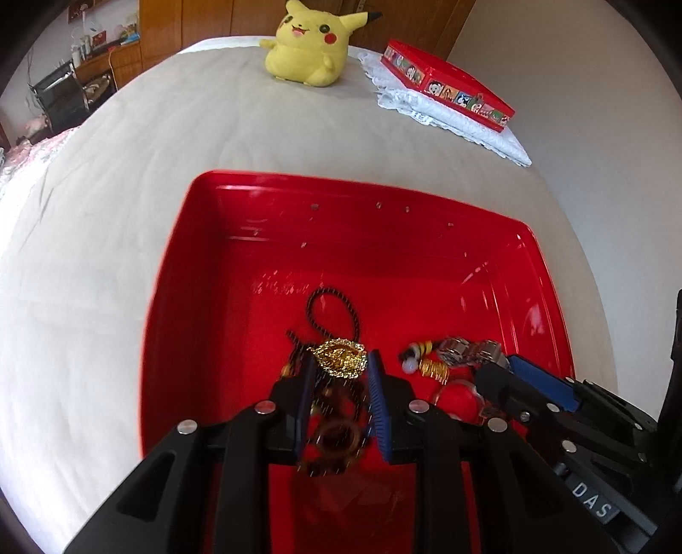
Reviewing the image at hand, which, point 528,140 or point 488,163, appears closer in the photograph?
point 488,163

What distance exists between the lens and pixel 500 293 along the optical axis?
0.21 metres

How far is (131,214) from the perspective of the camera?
6.62 inches

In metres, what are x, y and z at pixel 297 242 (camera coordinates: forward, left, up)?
(0.189, 0.032, 0.035)

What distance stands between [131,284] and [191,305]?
77mm

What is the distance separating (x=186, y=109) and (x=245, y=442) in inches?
15.22

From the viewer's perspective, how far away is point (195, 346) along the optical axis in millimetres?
130

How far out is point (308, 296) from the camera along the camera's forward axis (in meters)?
0.18

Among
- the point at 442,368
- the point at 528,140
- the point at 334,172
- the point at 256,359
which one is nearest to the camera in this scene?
the point at 256,359

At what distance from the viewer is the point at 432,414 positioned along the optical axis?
7.3 centimetres

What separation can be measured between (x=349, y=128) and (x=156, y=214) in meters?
0.24

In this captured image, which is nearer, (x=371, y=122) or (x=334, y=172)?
(x=334, y=172)

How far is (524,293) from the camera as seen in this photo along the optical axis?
17.9cm

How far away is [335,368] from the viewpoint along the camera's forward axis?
0.403 ft

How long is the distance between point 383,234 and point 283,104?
255mm

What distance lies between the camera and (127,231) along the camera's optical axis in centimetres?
16.2

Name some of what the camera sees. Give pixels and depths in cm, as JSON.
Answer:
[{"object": "shallow red plastic tray", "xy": [409, 232], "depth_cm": 18.6}]

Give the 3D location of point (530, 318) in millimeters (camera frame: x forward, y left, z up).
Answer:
(171, -154, -23)
